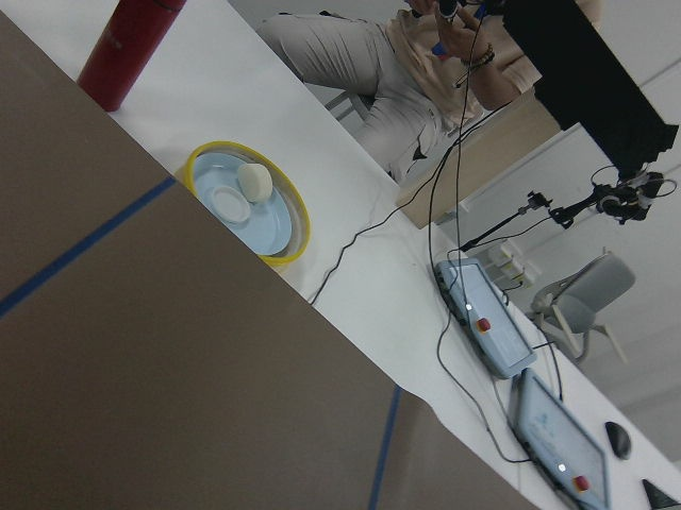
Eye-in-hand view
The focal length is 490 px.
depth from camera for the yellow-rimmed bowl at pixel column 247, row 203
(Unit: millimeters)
772

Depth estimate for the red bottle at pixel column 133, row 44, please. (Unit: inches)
25.1

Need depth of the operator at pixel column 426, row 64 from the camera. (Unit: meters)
1.404

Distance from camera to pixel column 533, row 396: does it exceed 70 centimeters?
Yes

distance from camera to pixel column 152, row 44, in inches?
25.5

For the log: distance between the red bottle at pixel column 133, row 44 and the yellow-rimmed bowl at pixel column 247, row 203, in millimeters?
264

